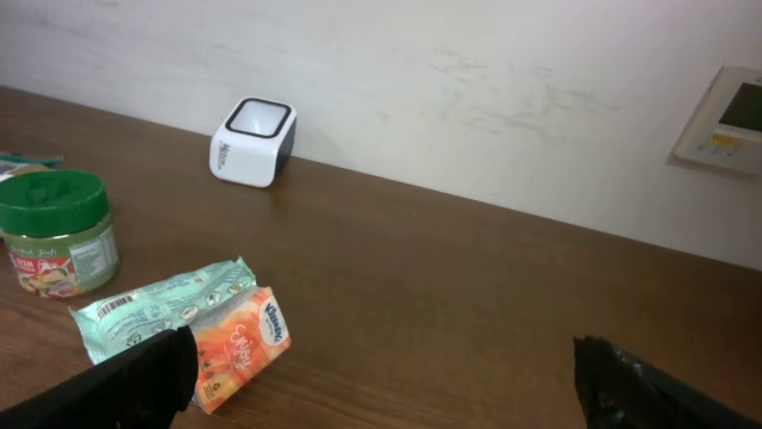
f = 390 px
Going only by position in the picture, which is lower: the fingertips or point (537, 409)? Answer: point (537, 409)
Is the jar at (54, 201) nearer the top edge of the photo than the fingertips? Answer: yes
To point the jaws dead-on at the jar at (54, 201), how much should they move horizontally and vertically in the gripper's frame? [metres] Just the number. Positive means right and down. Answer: [-0.235, 0.036]
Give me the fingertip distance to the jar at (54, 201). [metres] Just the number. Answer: 0.299
